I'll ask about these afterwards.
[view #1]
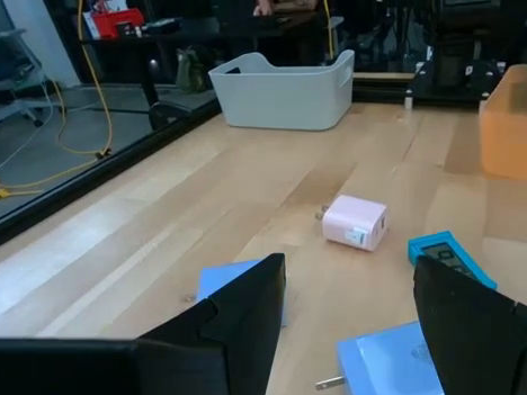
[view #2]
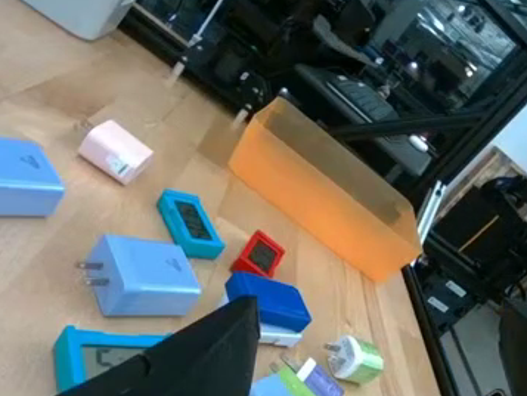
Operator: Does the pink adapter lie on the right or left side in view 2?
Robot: Left.
